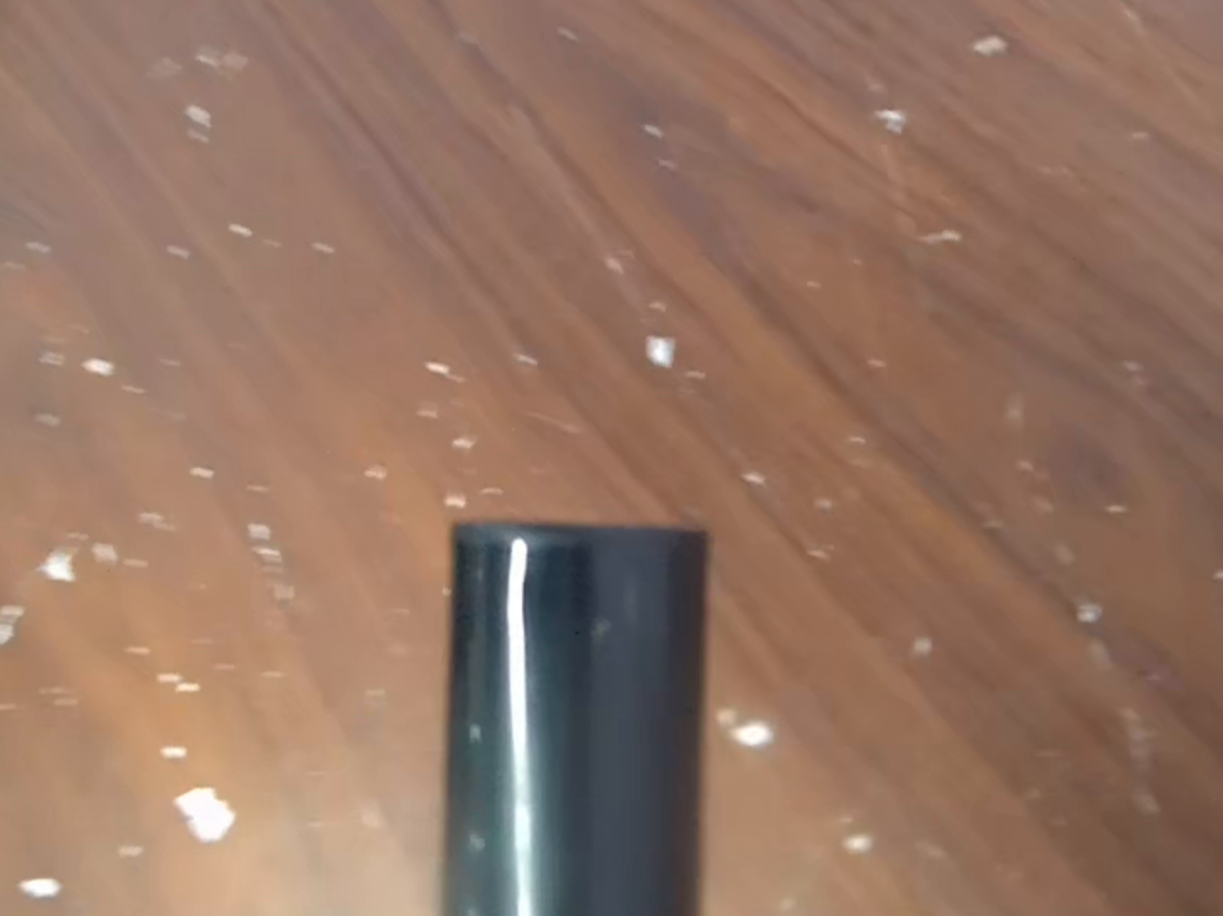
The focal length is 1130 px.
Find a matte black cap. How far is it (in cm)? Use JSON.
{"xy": [575, 665], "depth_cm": 9.0}
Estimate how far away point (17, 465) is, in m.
0.323
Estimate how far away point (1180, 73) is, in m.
0.231
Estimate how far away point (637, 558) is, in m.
0.093
